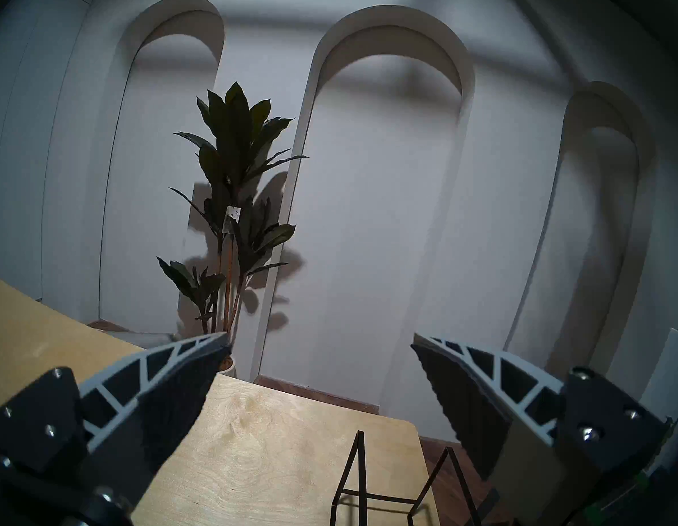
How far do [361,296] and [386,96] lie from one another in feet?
3.664

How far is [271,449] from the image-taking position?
0.394 m

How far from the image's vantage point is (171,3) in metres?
1.268

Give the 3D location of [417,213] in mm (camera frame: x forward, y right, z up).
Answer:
(1515, 431, 270)

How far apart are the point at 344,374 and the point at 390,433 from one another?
127.7 cm

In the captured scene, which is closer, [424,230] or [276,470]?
[276,470]

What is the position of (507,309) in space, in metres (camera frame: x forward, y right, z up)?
(1.373, 0.865, -0.239)

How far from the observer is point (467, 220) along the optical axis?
1323 mm

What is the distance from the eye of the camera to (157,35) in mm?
1438

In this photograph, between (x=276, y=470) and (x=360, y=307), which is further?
(x=360, y=307)

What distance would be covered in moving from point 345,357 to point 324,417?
4.056ft

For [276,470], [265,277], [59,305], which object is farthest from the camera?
[59,305]

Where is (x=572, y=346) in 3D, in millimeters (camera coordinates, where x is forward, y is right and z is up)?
(1570, 1484, -528)

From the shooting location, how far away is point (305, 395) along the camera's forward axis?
1.671m

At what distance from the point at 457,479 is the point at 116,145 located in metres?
2.760

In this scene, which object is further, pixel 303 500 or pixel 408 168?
pixel 408 168

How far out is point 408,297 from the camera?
158.9cm

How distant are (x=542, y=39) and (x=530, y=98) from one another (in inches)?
15.10

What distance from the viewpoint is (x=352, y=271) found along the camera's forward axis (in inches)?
62.80

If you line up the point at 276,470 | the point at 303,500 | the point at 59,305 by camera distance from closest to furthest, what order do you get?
the point at 303,500 → the point at 276,470 → the point at 59,305

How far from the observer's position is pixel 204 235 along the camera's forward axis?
1425 mm

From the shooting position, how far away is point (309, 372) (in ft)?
5.649

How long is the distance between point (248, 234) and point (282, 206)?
0.226 m
